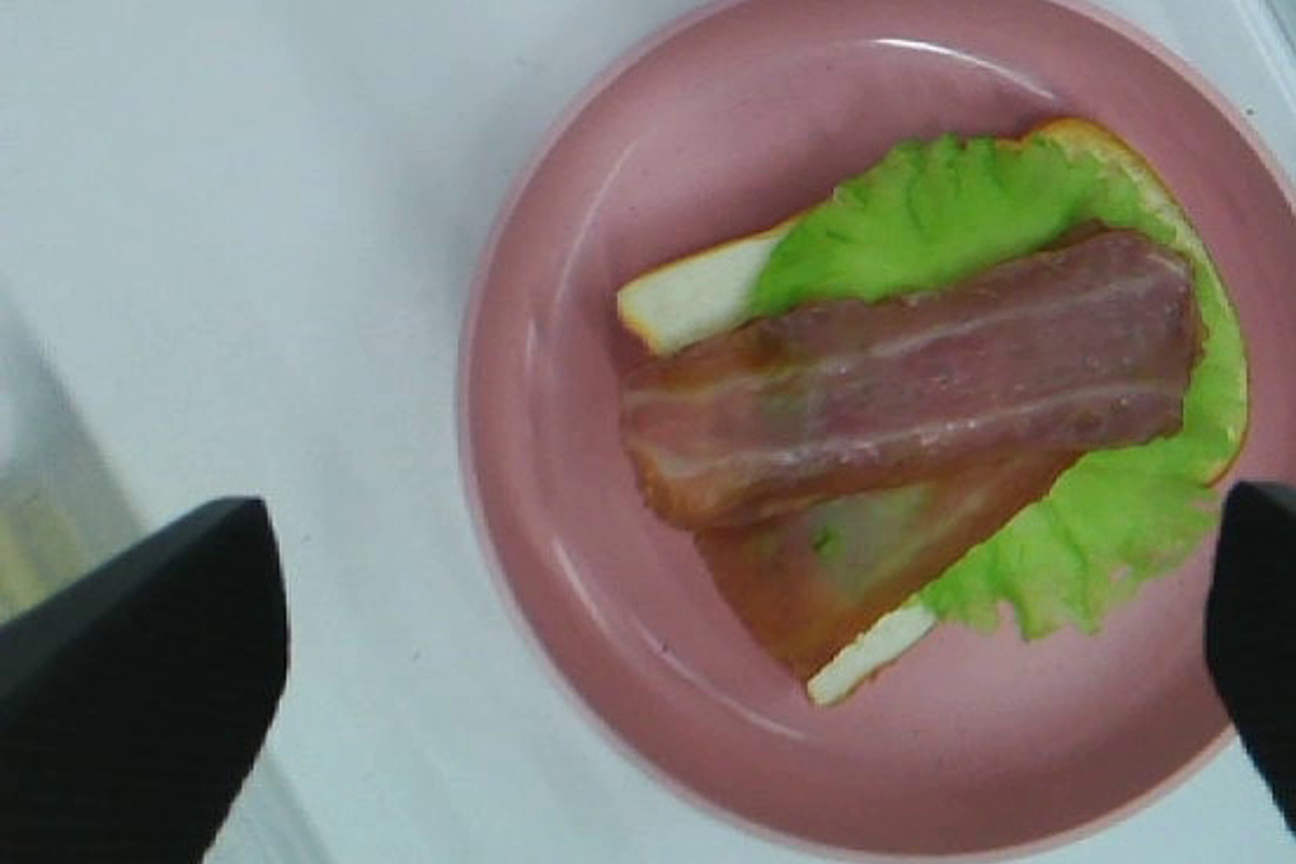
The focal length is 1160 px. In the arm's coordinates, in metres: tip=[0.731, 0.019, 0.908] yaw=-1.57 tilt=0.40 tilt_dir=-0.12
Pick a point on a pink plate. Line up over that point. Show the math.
Pink plate: at (999, 743)
Spot straight below the gripper: (701, 427)
Error right in the picture ≈ 0.074 m
Error up in the picture ≈ -0.077 m
Picture right, in the arm's axes = (cos(yaw), sin(yaw)) = (cos(-1.57), sin(-1.57)) = (0.001, -1.000)
Picture up, in the arm's axes = (-sin(yaw), cos(yaw)) = (1.000, 0.001)
Move = error right * picture right + error up * picture up = 0.074 * (0.001, -1.000) + (-0.077) * (1.000, 0.001) = (-0.077, -0.074) m
Goal = tip + move = (0.731, 0.019) + (-0.077, -0.074) = (0.654, -0.055) m
Distance to move = sqrt((-0.077)^2 + (-0.074)^2) = 0.107 m
Lined up before the move (within 0.02 m)? 0.107 >= 0.02, so no
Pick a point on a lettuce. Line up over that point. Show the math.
Lettuce: at (947, 207)
Spot straight below the gripper: (701, 427)
Error right in the picture ≈ 0.056 m
Error up in the picture ≈ 0.051 m
Picture right, in the arm's axes = (cos(yaw), sin(yaw)) = (cos(-1.57), sin(-1.57)) = (0.001, -1.000)
Picture up, in the arm's axes = (-sin(yaw), cos(yaw)) = (1.000, 0.001)
Move = error right * picture right + error up * picture up = 0.056 * (0.001, -1.000) + 0.051 * (1.000, 0.001) = (0.051, -0.056) m
Goal = tip + move = (0.731, 0.019) + (0.051, -0.056) = (0.782, -0.037) m
Distance to move = sqrt(0.051^2 + (-0.056)^2) = 0.076 m
Lined up before the move (within 0.02 m)? 0.076 >= 0.02, so no
